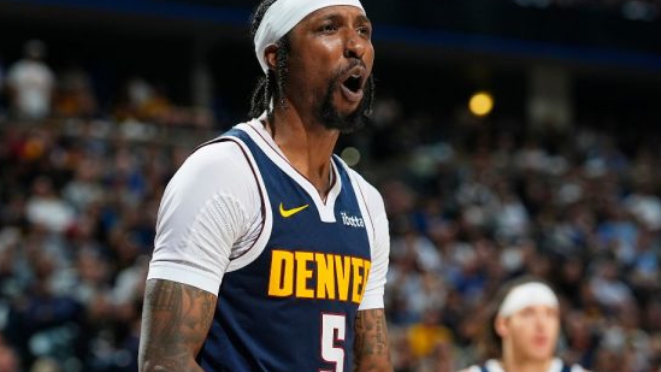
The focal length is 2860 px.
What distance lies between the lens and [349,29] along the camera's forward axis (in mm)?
7660

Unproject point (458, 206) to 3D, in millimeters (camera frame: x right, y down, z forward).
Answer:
(1793, 288, 40153)

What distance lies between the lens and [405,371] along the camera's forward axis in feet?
89.4

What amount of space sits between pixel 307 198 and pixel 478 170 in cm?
3521

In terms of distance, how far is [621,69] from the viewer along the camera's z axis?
184 ft

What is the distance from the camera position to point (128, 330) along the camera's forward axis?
2630 centimetres

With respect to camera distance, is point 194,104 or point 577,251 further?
point 194,104

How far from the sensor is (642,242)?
4113 centimetres

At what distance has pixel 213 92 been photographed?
51.7 m

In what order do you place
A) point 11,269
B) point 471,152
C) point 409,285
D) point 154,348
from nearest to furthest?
point 154,348
point 11,269
point 409,285
point 471,152

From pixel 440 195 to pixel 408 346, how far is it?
41.1ft

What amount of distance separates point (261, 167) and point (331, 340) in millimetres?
487

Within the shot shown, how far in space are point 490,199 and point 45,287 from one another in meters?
15.7

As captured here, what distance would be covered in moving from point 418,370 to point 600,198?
58.1ft

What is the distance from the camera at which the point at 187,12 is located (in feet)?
153

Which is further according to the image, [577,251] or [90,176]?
[577,251]

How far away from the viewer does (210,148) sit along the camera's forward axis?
7403 mm

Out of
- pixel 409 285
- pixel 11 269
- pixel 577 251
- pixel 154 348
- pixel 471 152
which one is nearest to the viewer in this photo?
pixel 154 348

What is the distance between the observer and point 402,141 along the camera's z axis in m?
46.3

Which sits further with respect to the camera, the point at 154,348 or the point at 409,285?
the point at 409,285

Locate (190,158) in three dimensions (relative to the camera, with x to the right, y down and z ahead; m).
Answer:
(-0.36, -0.07, 7.40)

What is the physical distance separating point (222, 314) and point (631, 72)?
5031 cm

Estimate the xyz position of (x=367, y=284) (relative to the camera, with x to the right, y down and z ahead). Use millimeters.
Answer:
(108, 285, 8235)
